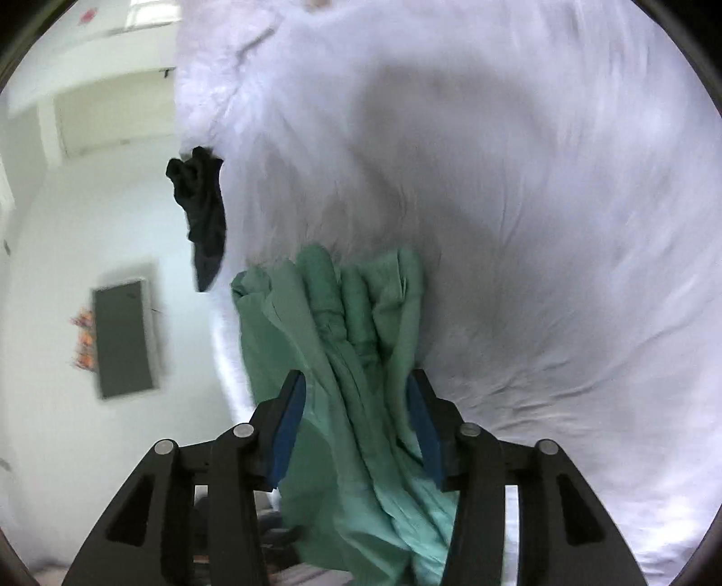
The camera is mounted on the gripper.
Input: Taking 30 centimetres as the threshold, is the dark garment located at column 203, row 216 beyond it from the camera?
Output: yep
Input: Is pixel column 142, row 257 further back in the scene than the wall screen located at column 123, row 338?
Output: yep
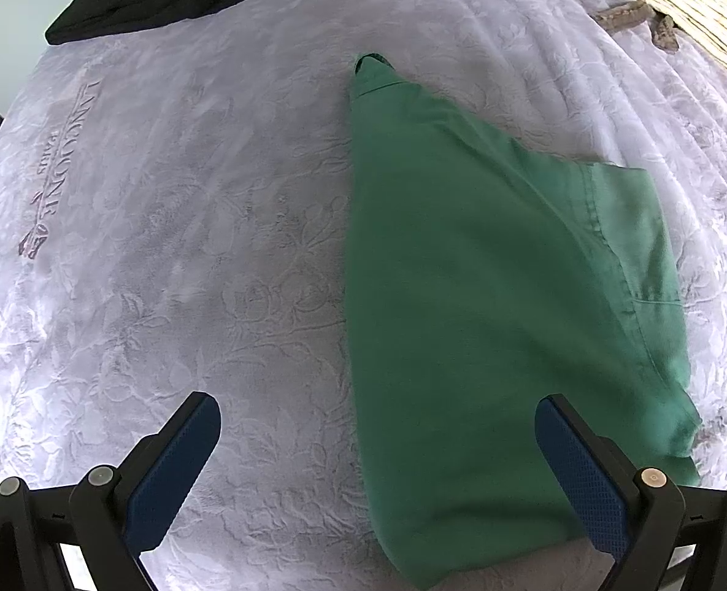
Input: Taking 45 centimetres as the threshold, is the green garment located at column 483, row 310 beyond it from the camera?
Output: nope
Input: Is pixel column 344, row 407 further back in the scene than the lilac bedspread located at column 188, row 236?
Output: nope
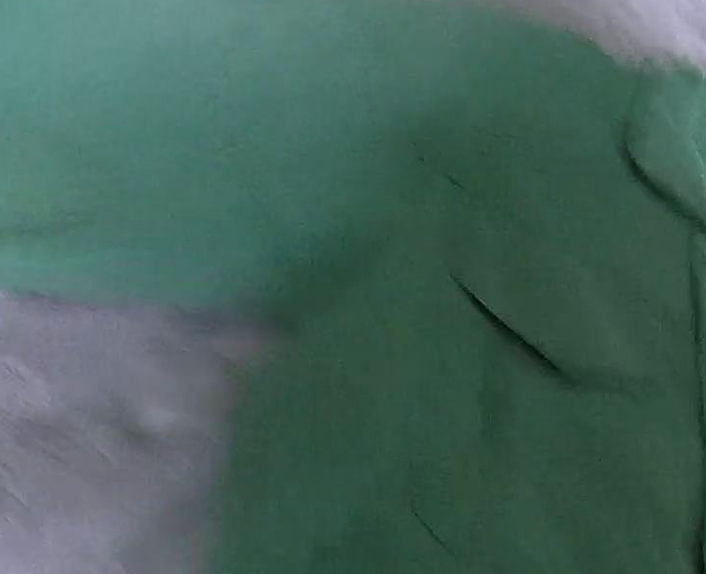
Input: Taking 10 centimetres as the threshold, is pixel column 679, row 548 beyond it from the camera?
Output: yep
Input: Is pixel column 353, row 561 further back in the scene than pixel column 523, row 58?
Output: nope
